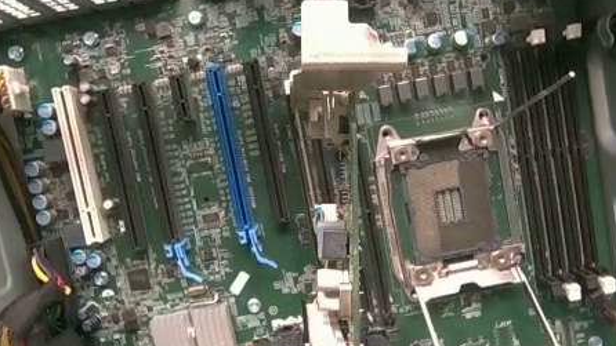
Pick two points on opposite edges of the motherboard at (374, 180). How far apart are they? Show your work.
Actual size ≈ 31.5 cm
Edges: (46, 234), (591, 146)
Apparent size = √((591 - 46)² + (234 - 146)²) = 552 px
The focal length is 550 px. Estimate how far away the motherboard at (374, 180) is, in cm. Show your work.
Distance from the camera = focal length · actual size / apparent size = 550 · 31.5 / 552 = 31.4 cm
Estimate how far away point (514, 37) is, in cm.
29.4
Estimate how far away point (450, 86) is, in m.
0.305
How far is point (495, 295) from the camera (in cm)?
31.9
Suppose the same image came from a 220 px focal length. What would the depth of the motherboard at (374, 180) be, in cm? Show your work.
Distance from the camera = focal length · actual size / apparent size = 220 · 31.5 / 552 = 12.6 cm
